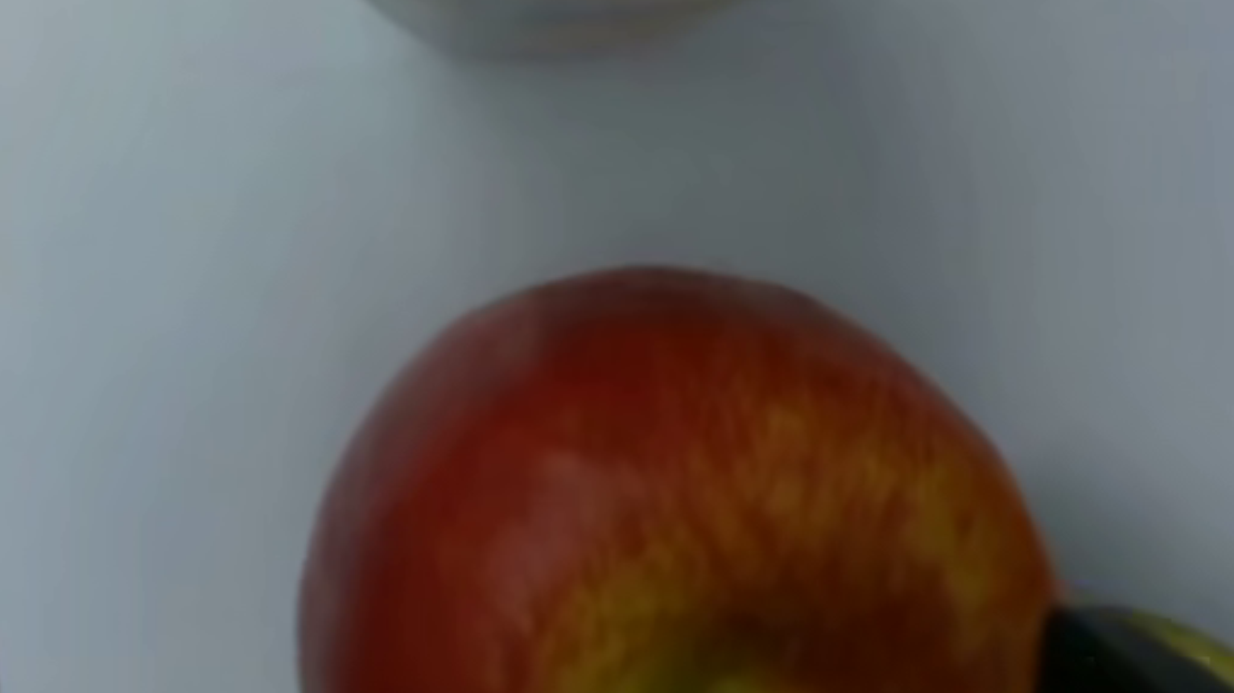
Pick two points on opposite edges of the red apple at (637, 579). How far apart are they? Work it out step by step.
True size ≈ 7.0 cm
Edges: (315, 579), (1049, 579)
Size in pixels = 1049 - 315 = 734 px
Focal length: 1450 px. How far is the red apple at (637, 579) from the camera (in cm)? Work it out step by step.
Distance = focal length * true size / size in pixels = 1450 * 7.0 / 734 = 13.8 cm
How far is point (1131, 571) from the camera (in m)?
0.21
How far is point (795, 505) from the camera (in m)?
0.13
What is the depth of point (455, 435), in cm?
13.3
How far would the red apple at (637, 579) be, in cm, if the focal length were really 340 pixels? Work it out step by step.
Distance = focal length * true size / size in pixels = 340 * 7.0 / 734 = 3.2 cm
